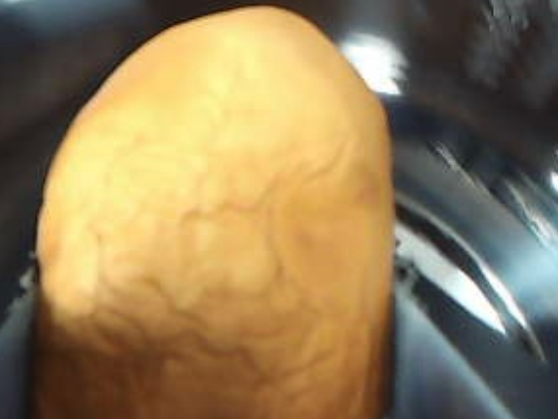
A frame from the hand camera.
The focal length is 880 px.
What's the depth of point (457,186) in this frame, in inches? 8.7 in.
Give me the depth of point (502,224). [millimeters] I'd say 218 mm.
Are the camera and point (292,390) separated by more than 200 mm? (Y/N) N.
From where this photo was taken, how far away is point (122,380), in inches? Its depth is about 4.0 in.
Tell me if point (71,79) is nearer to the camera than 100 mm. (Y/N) N.
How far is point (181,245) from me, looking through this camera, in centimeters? About 10.0 cm from the camera.
